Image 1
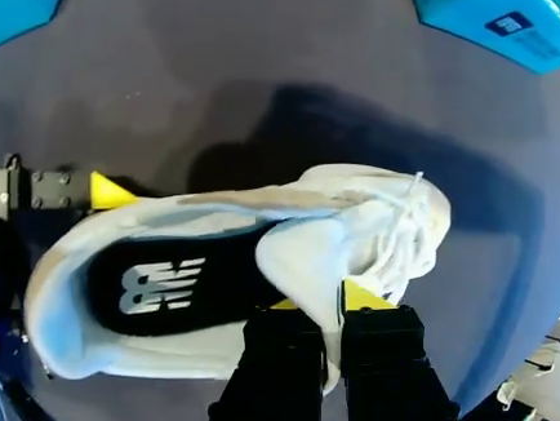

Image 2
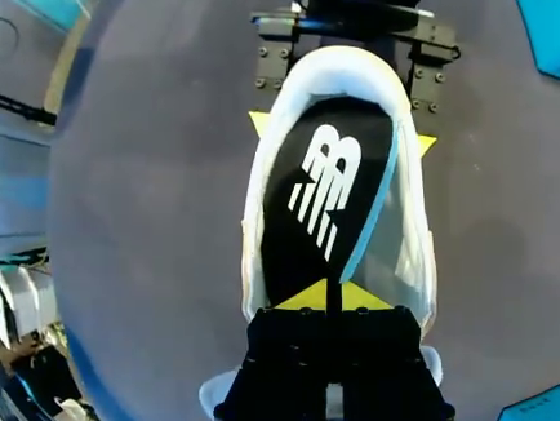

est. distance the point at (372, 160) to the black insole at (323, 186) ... 2.4 centimetres
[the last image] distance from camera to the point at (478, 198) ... 18.8 centimetres
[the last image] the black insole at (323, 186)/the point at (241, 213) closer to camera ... the black insole at (323, 186)
